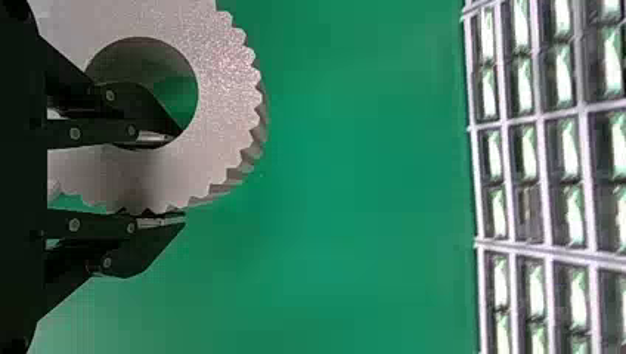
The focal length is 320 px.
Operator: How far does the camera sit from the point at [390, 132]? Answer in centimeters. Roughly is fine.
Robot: The camera is 38 cm from the point at [390, 132].
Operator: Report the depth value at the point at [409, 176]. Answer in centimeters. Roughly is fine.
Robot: Close to 39 cm.
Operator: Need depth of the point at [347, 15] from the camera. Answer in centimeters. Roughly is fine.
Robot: Looks like 35 cm.
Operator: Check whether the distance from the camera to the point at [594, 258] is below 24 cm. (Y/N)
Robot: N
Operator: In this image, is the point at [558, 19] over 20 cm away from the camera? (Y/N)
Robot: Y
